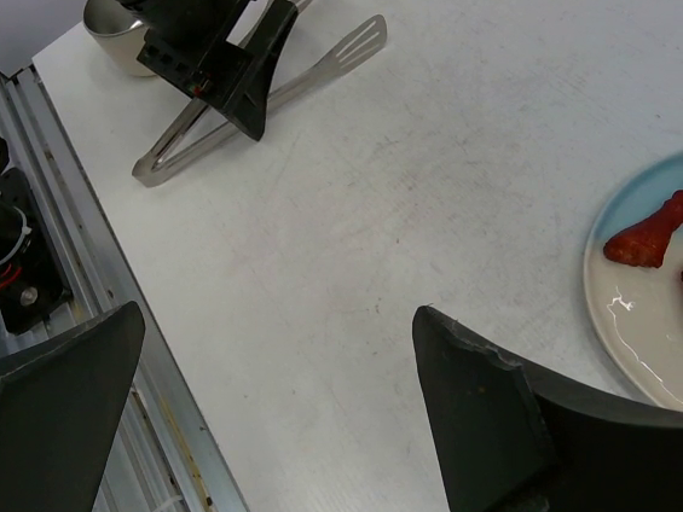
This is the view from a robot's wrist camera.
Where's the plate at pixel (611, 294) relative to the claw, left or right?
right
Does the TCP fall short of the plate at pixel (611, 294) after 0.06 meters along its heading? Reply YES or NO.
YES
